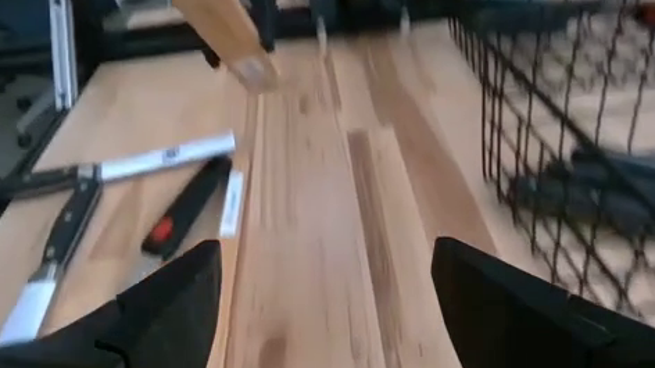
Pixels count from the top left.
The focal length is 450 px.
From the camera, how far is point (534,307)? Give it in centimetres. about 7.3cm
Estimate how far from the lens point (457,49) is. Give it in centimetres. about 53.6cm
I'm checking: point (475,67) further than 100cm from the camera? nope
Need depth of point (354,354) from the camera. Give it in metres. about 0.267m
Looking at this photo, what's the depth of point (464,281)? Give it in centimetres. about 9.3cm
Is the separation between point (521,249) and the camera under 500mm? yep
